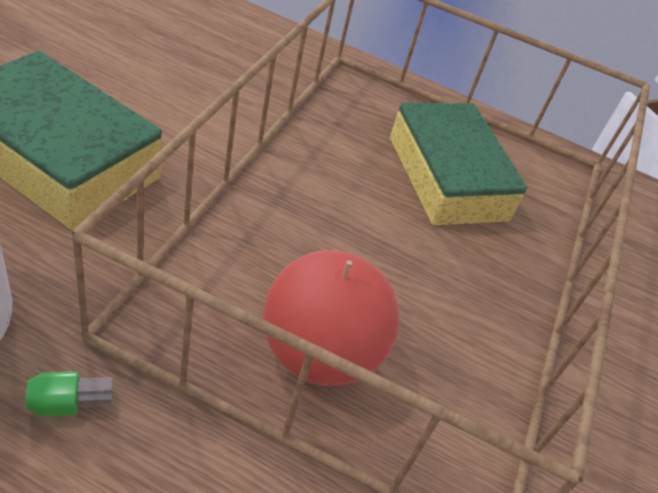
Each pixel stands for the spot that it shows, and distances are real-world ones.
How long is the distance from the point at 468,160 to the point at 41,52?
278 mm

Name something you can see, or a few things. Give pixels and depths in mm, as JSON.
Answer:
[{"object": "plug", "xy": [67, 393], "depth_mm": 306}]

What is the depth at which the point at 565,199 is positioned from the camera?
1.634 feet

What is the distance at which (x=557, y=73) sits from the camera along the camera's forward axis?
2.261 metres

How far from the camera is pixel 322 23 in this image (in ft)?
7.170

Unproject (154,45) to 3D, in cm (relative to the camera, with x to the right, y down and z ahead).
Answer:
(-13.3, -15.3, 52.9)

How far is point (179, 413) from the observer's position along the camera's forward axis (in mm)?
326

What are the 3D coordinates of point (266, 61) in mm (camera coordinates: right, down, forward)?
(-37, -108, 405)

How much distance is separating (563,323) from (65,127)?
0.988ft

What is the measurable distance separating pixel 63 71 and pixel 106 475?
0.818 ft

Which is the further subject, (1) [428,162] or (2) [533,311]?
(1) [428,162]

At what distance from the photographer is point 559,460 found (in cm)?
34.9

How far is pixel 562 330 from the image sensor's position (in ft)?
1.308

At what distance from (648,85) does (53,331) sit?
407 mm

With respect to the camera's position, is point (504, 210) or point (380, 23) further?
point (380, 23)

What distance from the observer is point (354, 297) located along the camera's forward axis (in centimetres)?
31.6

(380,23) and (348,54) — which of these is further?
(380,23)

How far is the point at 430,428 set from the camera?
0.271 meters
